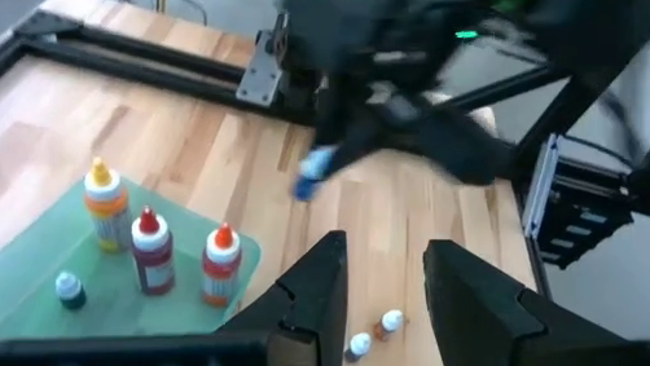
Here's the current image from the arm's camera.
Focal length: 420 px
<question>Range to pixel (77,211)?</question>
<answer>Roughly 42.9 cm.</answer>
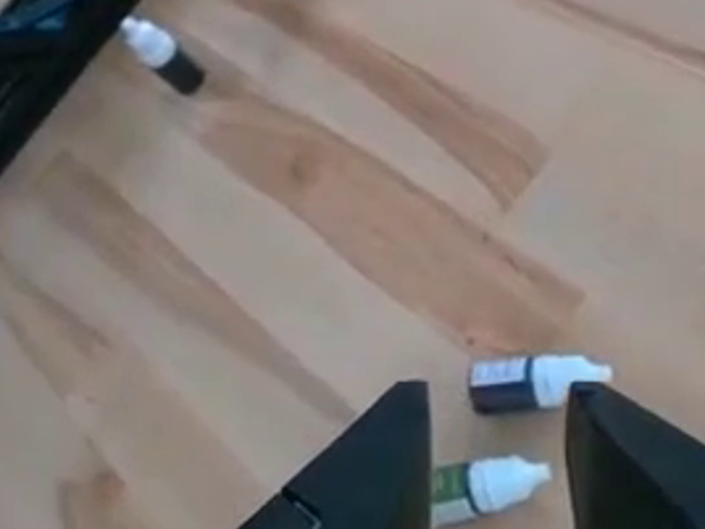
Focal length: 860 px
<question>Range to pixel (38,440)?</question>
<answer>Roughly 41.1 cm.</answer>
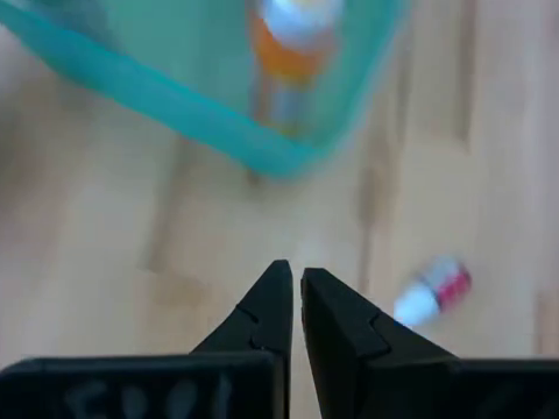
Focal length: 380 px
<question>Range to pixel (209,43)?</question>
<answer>Roughly 23.0 cm.</answer>
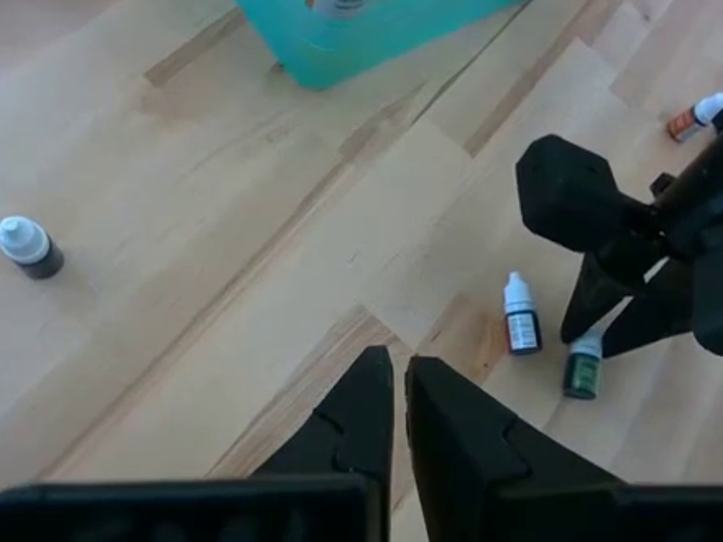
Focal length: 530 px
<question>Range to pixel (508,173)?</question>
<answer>Roughly 35.2 cm.</answer>
